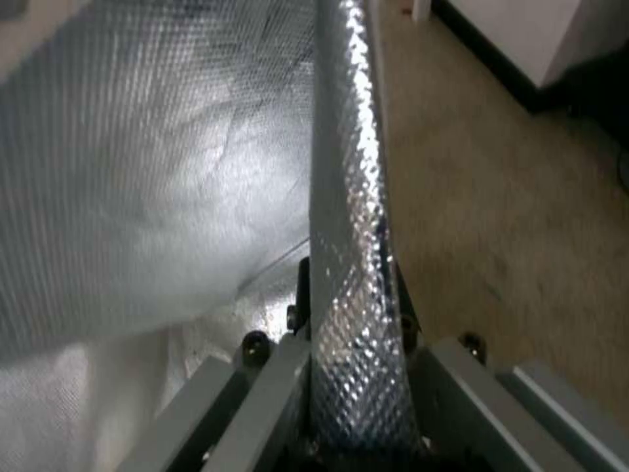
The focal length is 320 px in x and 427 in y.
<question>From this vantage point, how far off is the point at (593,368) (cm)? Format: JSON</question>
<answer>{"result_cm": 53.7}</answer>
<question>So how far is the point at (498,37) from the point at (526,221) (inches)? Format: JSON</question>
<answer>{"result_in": 17.6}</answer>
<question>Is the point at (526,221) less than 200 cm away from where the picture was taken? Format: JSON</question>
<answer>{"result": true}</answer>
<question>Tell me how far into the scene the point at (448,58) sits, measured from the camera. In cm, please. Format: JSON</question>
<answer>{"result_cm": 96.2}</answer>
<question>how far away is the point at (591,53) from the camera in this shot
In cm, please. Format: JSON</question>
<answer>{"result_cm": 80.3}</answer>
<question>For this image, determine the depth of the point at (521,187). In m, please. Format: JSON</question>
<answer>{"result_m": 0.726}</answer>
